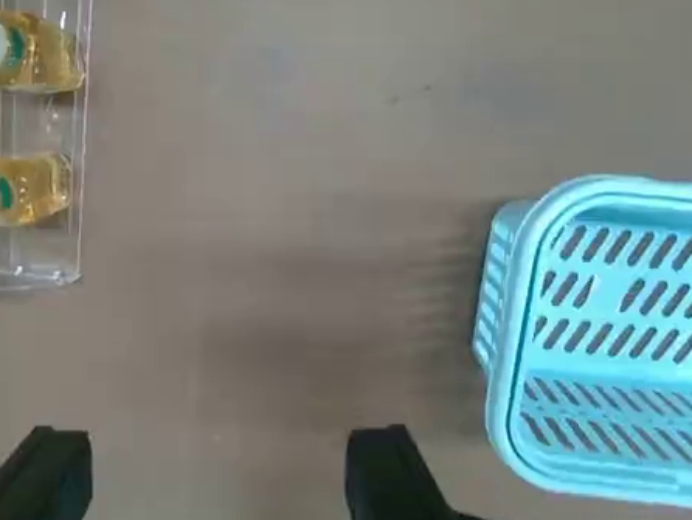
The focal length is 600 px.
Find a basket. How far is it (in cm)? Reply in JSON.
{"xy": [629, 337], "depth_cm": 60.1}
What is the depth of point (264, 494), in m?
0.656
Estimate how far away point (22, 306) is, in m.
0.632
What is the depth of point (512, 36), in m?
0.556
